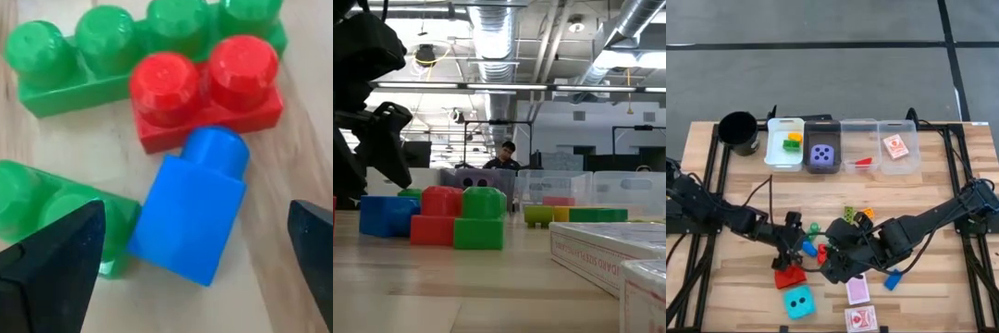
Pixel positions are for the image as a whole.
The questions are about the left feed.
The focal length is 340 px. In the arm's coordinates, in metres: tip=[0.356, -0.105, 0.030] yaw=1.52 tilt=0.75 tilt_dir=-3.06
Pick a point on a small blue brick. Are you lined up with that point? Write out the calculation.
Small blue brick: pixel (190, 212)
Going straight down, the gripper lands at: (203, 221)
Offset right in the picture ≈ -0.004 m
Offset up in the picture ≈ 0.003 m
Picture right, in the arm's axes = (cos(yaw), sin(yaw)) = (cos(1.52), sin(1.52)) = (0.051, 0.999)
Picture up, in the arm's axes = (-sin(yaw), cos(yaw)) = (-0.999, 0.051)
Move = offset right × picture right + offset up × picture up = -0.004 × (0.051, 0.999) + 0.003 × (-0.999, 0.051) = (-0.003, -0.004) m
Target = tip + move = (0.356, -0.105) + (-0.003, -0.004) = (0.353, -0.109) m
Distance to move = √((-0.003)² + (-0.004)²) = 0.005 m
Lined up (within 0.02 m)? 0.005 < 0.02, so yes
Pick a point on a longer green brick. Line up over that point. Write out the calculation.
Longer green brick: pixel (138, 46)
Going straight down, the gripper lands at: (203, 221)
Offset right in the picture ≈ -0.025 m
Offset up in the picture ≈ 0.077 m
Picture right, in the arm's axes = (cos(yaw), sin(yaw)) = (cos(1.52), sin(1.52)) = (0.051, 0.999)
Picture up, in the arm's axes = (-sin(yaw), cos(yaw)) = (-0.999, 0.051)
Move = offset right × picture right + offset up × picture up = -0.025 × (0.051, 0.999) + 0.077 × (-0.999, 0.051) = (-0.078, -0.021) m
Target = tip + move = (0.356, -0.105) + (-0.078, -0.021) = (0.278, -0.126) m
Distance to move = √((-0.078)² + (-0.021)²) = 0.081 m
Already lined up (within 0.02 m)? 0.081 ≥ 0.02, so no
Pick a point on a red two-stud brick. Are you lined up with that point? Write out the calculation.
Red two-stud brick: pixel (206, 87)
Going straight down, the gripper lands at: (203, 221)
Offset right in the picture ≈ 0.003 m
Offset up in the picture ≈ 0.057 m
Picture right, in the arm's axes = (cos(yaw), sin(yaw)) = (cos(1.52), sin(1.52)) = (0.051, 0.999)
Picture up, in the arm's axes = (-sin(yaw), cos(yaw)) = (-0.999, 0.051)
Move = offset right × picture right + offset up × picture up = 0.003 × (0.051, 0.999) + 0.057 × (-0.999, 0.051) = (-0.057, 0.006) m
Target = tip + move = (0.356, -0.105) + (-0.057, 0.006) = (0.299, -0.099) m
Distance to move = √((-0.057)² + 0.006²) = 0.057 m
Lined up (within 0.02 m)? 0.057 ≥ 0.02, so no
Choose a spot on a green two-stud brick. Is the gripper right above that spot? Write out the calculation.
Green two-stud brick: pixel (29, 201)
Going straight down, the gripper lands at: (203, 221)
Offset right in the picture ≈ -0.062 m
Offset up in the picture ≈ 0.008 m
Picture right, in the arm's axes = (cos(yaw), sin(yaw)) = (cos(1.52), sin(1.52)) = (0.051, 0.999)
Picture up, in the arm's axes = (-sin(yaw), cos(yaw)) = (-0.999, 0.051)
Move = offset right × picture right + offset up × picture up = -0.062 × (0.051, 0.999) + 0.008 × (-0.999, 0.051) = (-0.011, -0.062) m
Target = tip + move = (0.356, -0.105) + (-0.011, -0.062) = (0.345, -0.167) m
Distance to move = √((-0.011)² + (-0.062)²) = 0.063 m
Lined up (within 0.02 m)? 0.063 ≥ 0.02, so no
